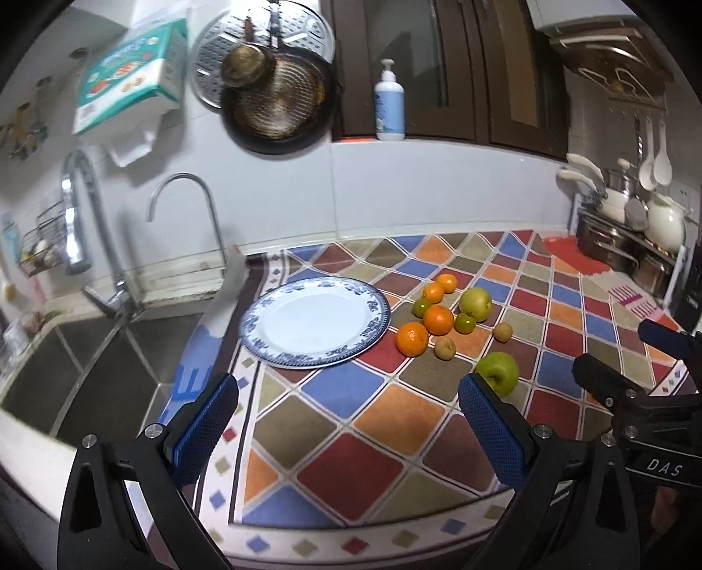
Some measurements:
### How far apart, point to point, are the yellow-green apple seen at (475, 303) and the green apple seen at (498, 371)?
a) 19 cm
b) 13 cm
b) 13 cm

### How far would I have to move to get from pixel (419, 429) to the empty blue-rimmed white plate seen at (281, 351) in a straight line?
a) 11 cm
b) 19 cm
b) 19 cm

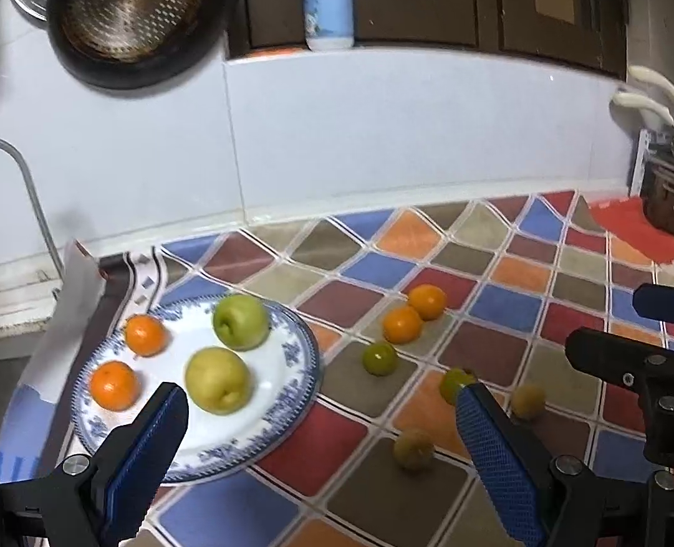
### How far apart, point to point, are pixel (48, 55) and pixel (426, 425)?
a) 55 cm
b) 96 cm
a) 55 cm

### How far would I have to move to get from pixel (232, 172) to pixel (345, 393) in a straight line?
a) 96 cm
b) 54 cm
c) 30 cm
c) 30 cm

